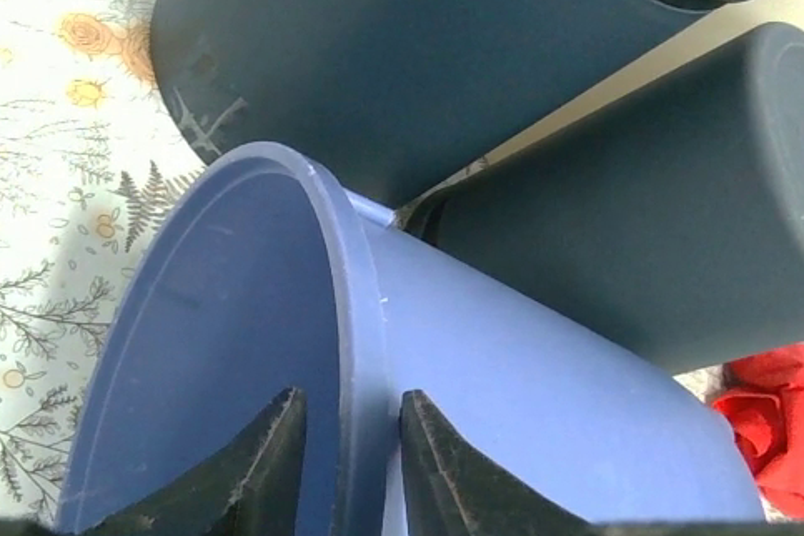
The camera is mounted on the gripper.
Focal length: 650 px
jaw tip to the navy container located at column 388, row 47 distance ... 19 centimetres.
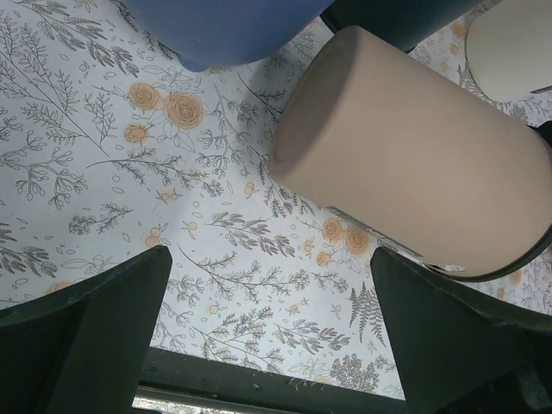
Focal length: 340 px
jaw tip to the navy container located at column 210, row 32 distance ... 21 centimetres.
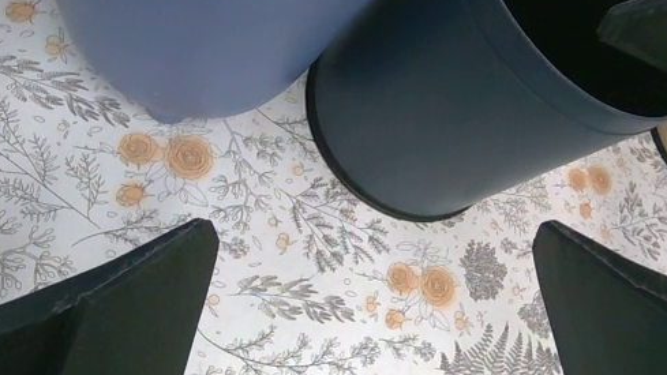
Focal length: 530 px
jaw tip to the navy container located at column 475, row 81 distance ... 20 centimetres.
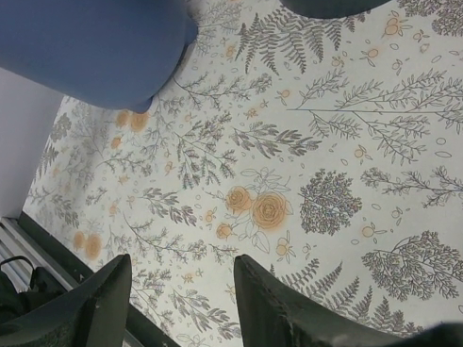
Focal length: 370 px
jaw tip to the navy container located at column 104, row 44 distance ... 33 centimetres.
